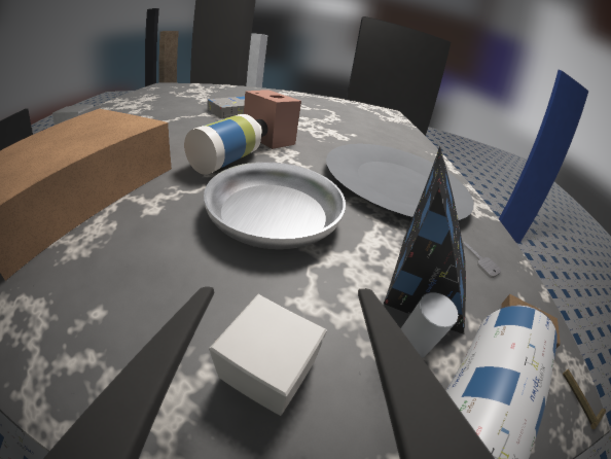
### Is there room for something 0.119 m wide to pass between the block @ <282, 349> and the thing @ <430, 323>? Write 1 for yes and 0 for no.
0

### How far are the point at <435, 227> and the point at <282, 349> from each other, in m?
0.117 m

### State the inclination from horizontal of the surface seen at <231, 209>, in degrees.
0 deg

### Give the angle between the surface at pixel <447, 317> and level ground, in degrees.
0 deg

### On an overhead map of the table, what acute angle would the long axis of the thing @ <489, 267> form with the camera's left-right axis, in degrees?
67 deg

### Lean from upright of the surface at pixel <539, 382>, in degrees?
76 deg

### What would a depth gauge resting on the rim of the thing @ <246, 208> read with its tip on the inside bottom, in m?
0.024 m

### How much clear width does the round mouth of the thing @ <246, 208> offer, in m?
0.140 m

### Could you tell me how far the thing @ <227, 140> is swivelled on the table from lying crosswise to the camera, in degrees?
63 deg

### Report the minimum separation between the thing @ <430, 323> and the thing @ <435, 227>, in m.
0.013 m

